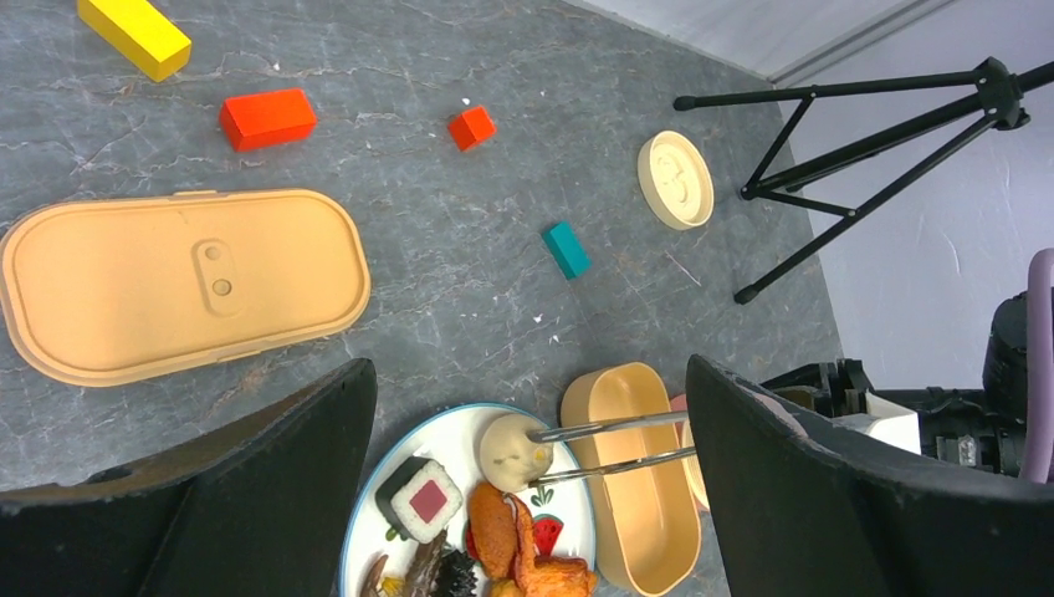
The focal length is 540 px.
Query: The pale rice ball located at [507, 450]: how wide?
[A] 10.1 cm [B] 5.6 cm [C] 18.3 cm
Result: [B] 5.6 cm
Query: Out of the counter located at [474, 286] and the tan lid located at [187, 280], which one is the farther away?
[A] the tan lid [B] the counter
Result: [B] the counter
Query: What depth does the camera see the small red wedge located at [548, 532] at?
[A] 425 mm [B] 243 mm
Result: [A] 425 mm
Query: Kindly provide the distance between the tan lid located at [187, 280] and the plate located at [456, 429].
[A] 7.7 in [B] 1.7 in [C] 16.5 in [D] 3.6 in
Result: [A] 7.7 in
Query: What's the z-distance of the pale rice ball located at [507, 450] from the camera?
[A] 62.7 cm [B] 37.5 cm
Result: [B] 37.5 cm
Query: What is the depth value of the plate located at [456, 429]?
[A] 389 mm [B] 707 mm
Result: [A] 389 mm
